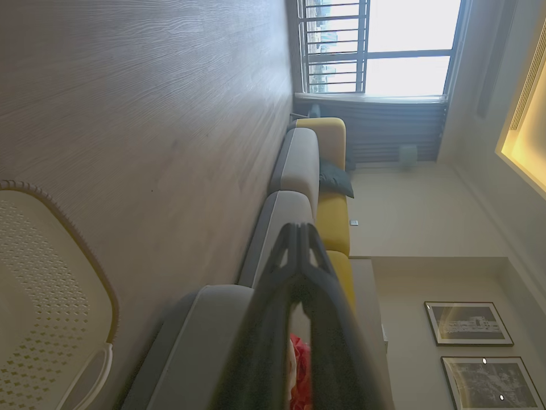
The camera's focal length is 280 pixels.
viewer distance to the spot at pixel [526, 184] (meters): 2.7
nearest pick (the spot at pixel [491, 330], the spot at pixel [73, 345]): spot at pixel [73, 345]
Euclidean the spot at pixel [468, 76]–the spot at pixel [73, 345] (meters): 4.6
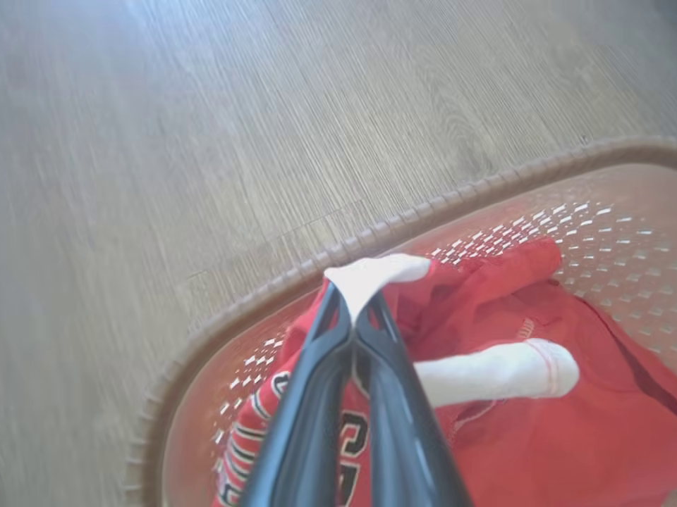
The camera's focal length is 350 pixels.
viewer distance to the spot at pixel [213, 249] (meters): 0.3
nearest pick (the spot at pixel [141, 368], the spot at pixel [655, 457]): spot at pixel [655, 457]
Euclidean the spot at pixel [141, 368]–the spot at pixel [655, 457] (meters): 0.4
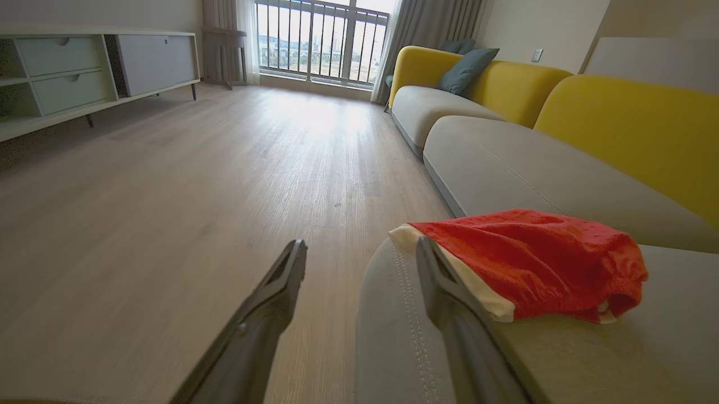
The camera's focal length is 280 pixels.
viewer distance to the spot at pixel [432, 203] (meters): 1.3
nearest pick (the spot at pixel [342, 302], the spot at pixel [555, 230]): spot at pixel [555, 230]
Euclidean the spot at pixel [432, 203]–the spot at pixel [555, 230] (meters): 1.0
